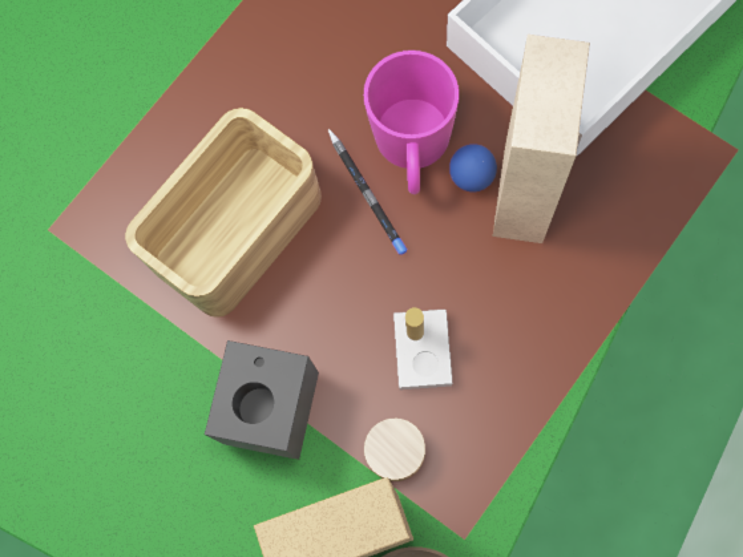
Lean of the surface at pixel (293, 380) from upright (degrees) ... 90°
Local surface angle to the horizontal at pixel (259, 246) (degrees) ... 89°
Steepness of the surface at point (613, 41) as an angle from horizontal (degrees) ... 0°
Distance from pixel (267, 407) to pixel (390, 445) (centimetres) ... 10.0 centimetres
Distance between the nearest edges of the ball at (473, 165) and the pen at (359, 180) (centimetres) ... 6.3 centimetres
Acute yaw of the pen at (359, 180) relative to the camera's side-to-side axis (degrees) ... 60°
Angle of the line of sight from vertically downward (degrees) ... 16°
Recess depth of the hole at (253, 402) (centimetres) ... 3.2 centimetres
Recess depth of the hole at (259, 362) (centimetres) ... 0.5 centimetres
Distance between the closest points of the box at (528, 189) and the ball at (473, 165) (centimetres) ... 0.5 centimetres
